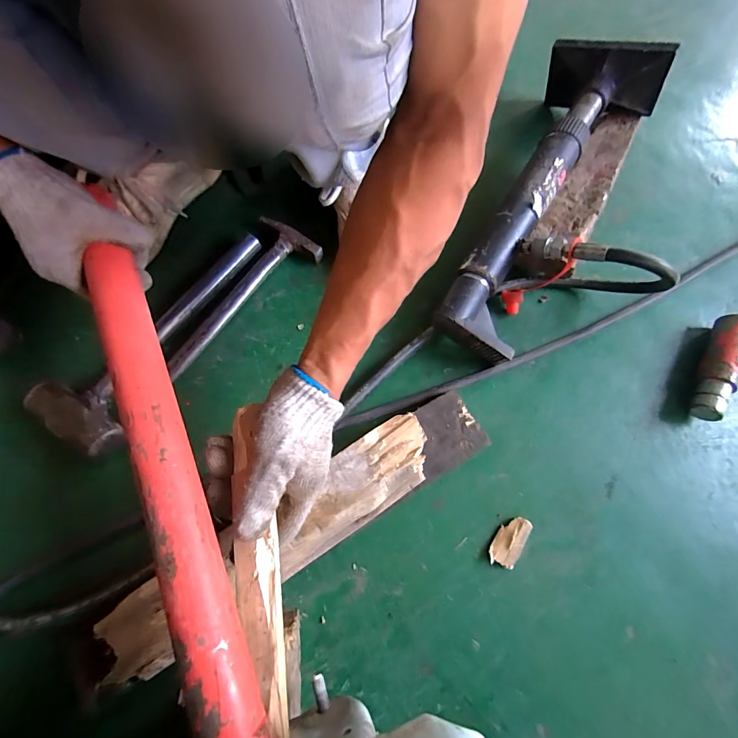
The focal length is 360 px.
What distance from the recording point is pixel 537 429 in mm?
442

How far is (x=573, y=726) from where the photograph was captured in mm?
366

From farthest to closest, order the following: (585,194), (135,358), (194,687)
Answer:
1. (585,194)
2. (135,358)
3. (194,687)

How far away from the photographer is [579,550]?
1.320 feet

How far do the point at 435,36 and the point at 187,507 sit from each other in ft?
1.081

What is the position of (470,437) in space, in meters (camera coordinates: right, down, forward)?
(0.112, 0.076, 0.401)

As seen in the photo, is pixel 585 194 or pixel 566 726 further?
pixel 585 194

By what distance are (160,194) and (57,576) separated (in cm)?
44.9

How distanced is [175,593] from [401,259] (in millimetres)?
278

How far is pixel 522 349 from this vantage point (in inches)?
18.79

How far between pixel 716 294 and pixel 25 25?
2.509 ft

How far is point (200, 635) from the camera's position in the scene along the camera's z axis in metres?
0.228

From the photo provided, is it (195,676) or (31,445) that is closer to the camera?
(195,676)

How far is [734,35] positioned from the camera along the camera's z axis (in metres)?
0.770

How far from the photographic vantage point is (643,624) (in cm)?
38.3

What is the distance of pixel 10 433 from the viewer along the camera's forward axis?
1.406 ft

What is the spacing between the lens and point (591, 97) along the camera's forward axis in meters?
0.516

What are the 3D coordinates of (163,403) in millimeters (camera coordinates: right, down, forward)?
(-163, 27, 287)

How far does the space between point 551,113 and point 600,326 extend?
1.364ft

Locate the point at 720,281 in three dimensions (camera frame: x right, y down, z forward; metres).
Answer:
(0.503, -0.125, 0.519)

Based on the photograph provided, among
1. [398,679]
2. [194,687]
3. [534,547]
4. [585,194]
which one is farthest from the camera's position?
[585,194]

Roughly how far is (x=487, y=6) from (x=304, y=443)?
285 mm

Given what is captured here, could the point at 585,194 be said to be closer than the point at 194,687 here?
No
